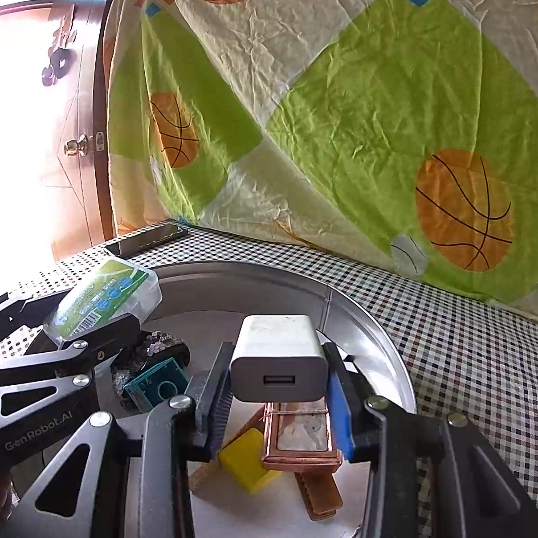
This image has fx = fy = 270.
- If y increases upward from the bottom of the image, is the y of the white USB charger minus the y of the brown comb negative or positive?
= positive
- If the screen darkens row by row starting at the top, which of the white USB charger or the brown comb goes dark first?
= the white USB charger
